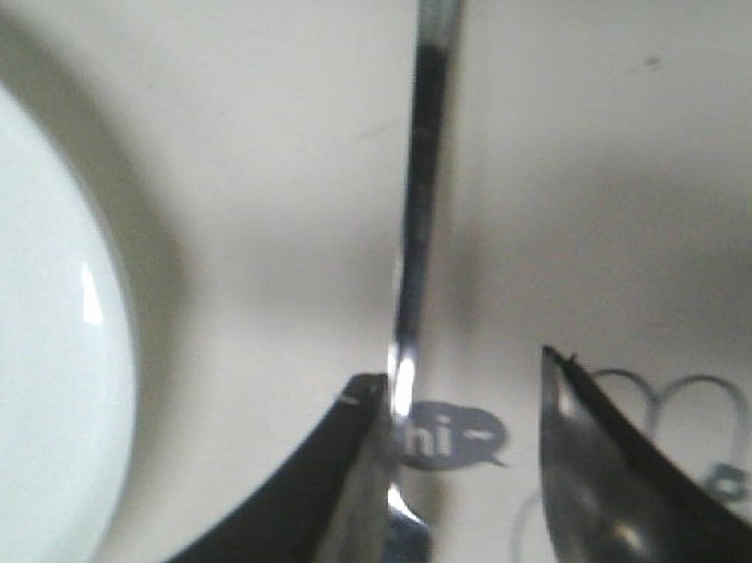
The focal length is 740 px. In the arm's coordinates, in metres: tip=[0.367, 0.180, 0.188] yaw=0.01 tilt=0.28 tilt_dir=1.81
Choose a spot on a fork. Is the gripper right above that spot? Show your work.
Fork: at (406, 556)
Where the gripper would land: (489, 332)
Error right in the picture: about -0.022 m
Error up in the picture: about -0.057 m
Picture right, in the arm's axes = (cos(yaw), sin(yaw)) = (cos(0.01), sin(0.01)) = (1.000, 0.010)
Picture up, in the arm's axes = (-sin(yaw), cos(yaw)) = (-0.010, 1.000)
Move = error right * picture right + error up * picture up = -0.022 * (1.000, 0.010) + (-0.057) * (-0.010, 1.000) = (-0.021, -0.057) m
New position = tip + move = (0.367, 0.180) + (-0.021, -0.057) = (0.346, 0.123) m
Distance to move = sqrt((-0.021)^2 + (-0.057)^2) = 0.061 m
Lined up (within 0.02 m)? 0.061 >= 0.02, so no
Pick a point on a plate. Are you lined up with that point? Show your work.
Plate: at (57, 334)
Where the gripper would land: (489, 332)
Error right in the picture: about -0.099 m
Error up in the picture: about 0.004 m
Picture right, in the arm's axes = (cos(yaw), sin(yaw)) = (cos(0.01), sin(0.01)) = (1.000, 0.010)
Picture up, in the arm's axes = (-sin(yaw), cos(yaw)) = (-0.010, 1.000)
Move = error right * picture right + error up * picture up = -0.099 * (1.000, 0.010) + 0.004 * (-0.010, 1.000) = (-0.099, 0.003) m
New position = tip + move = (0.367, 0.180) + (-0.099, 0.003) = (0.268, 0.183) m
Distance to move = sqrt((-0.099)^2 + 0.003^2) = 0.099 m
Lined up (within 0.02 m)? 0.099 >= 0.02, so no
